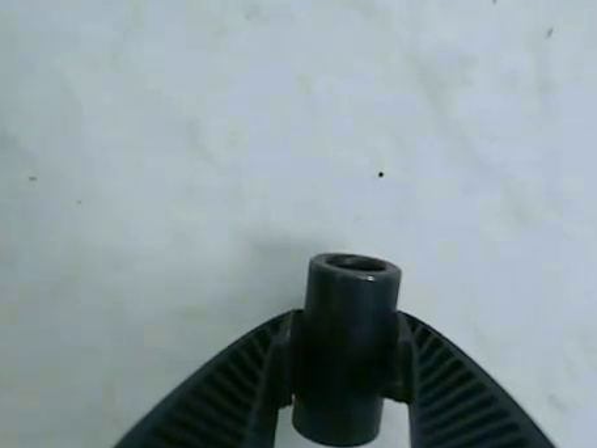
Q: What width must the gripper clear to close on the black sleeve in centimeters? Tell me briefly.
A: The black sleeve is approximately 1.9 cm in width.
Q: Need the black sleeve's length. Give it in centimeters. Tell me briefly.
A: The longest visible dimension of the black sleeve is 3.9 cm.
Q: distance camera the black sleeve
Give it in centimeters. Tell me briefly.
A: The estimated depth of the black sleeve from the camera is 11.5 cm.
